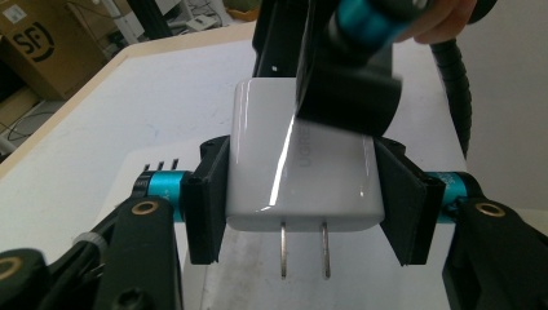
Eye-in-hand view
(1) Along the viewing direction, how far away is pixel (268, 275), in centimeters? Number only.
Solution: 18.5
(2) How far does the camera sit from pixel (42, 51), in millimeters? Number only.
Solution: 2626
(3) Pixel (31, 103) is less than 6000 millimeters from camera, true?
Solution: Yes
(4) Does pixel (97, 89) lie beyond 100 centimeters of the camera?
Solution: No
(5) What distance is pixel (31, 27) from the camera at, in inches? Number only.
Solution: 100.1
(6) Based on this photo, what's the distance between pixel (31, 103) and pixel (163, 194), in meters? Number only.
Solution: 3.766
